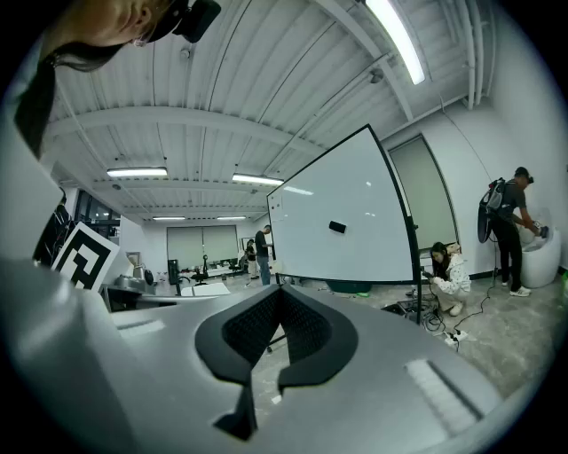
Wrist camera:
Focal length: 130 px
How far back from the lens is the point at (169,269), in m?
The point at (169,269) sits about 4.310 metres away.
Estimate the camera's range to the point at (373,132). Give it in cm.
I'd estimate 55.3 centimetres.
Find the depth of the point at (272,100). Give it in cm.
I'd say 129.3 centimetres.
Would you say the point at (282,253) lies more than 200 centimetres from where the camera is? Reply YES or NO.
NO
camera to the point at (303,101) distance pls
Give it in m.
Roughly 1.342 metres from the viewpoint.
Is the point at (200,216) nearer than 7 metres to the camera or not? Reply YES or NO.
YES
